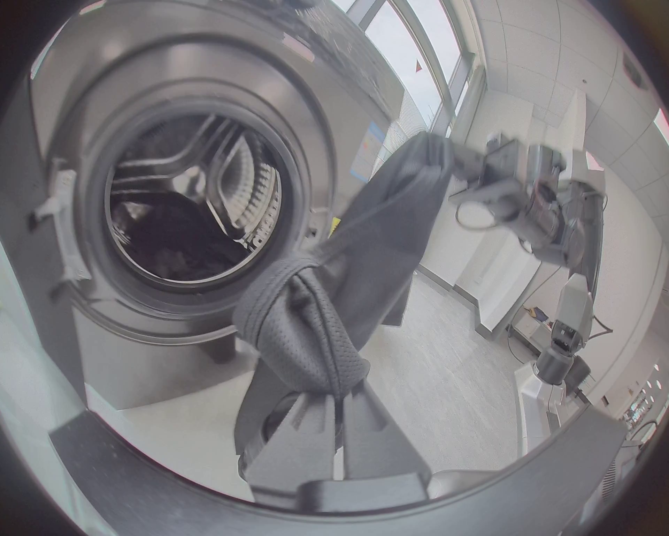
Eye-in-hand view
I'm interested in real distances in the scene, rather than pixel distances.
The distance separating the spot at pixel (234, 129) and the spot at pixel (303, 207) is roughly 32 cm.
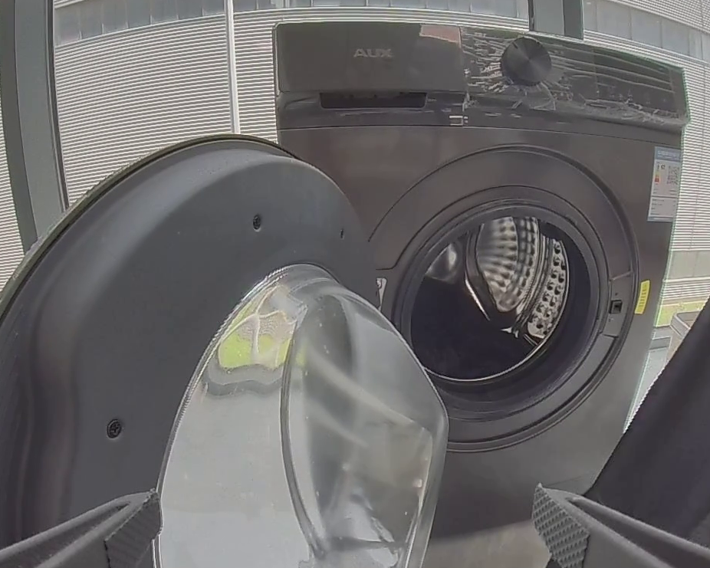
The distance separating the spot at pixel (56, 256) and the spot at pixel (172, 228) is roughly 5 cm.
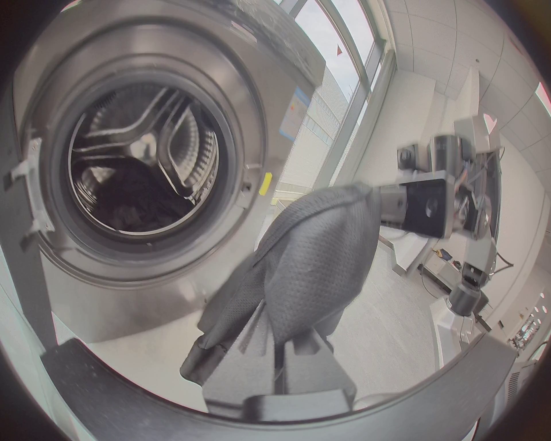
The distance separating the spot at pixel (221, 151) and the spot at pixel (375, 340) is roughly 102 cm.
